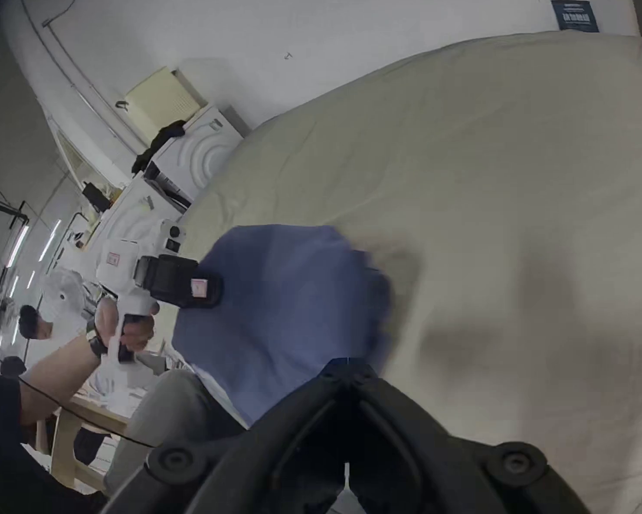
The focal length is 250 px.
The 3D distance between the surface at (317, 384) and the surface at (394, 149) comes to 34.3 centimeters.
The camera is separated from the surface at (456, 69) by 40.6 centimeters.
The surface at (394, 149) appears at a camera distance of 33.4 centimeters.
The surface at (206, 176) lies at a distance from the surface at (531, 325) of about 152.5 centimeters.
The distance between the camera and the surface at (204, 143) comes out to 127.6 centimeters.
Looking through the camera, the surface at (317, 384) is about 8.5 centimeters away.
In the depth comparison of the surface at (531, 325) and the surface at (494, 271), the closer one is the surface at (531, 325).
